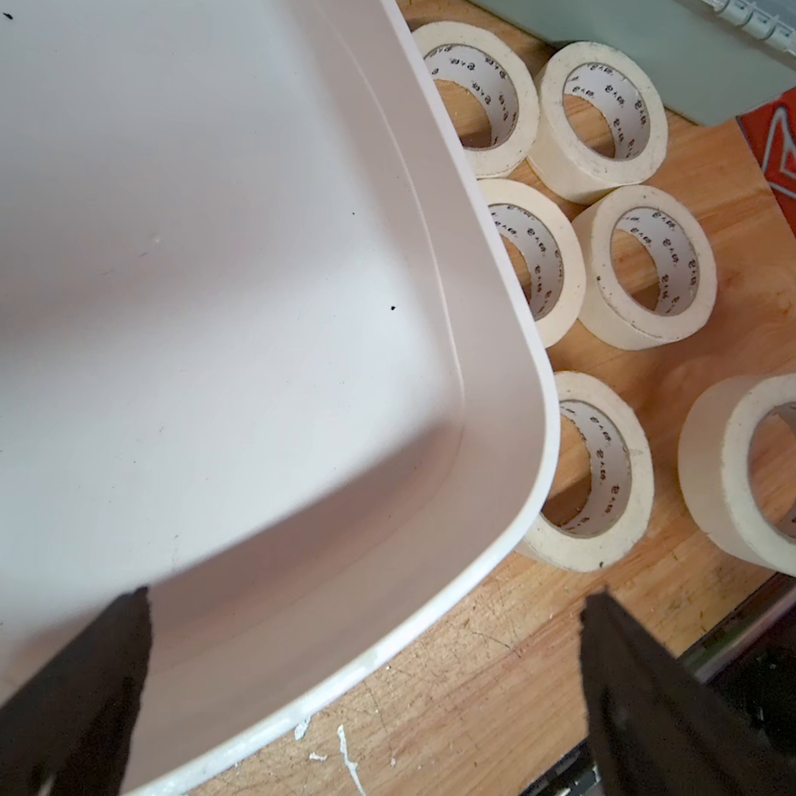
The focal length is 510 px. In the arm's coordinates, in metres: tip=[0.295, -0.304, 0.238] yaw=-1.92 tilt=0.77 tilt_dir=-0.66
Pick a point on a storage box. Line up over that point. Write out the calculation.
Storage box: pixel (98, 245)
Going straight down, the gripper lands at: (254, 520)
Error right in the image ≈ -0.098 m
Error up in the image ≈ 0.147 m
Image right, in the arm's axes = (cos(yaw), sin(yaw)) = (cos(-1.92), sin(-1.92)) = (-0.342, -0.940)
Image up, in the arm's axes = (-sin(yaw), cos(yaw)) = (0.940, -0.342)
Move = error right * image right + error up * image up = -0.098 * (-0.342, -0.940) + 0.147 * (0.940, -0.342) = (0.172, 0.042) m
Target = tip + move = (0.295, -0.304) + (0.172, 0.042) = (0.467, -0.262) m
Distance to move = sqrt(0.172^2 + 0.042^2) = 0.177 m
Lined up already (within 0.02 m)? 0.177 >= 0.02, so no
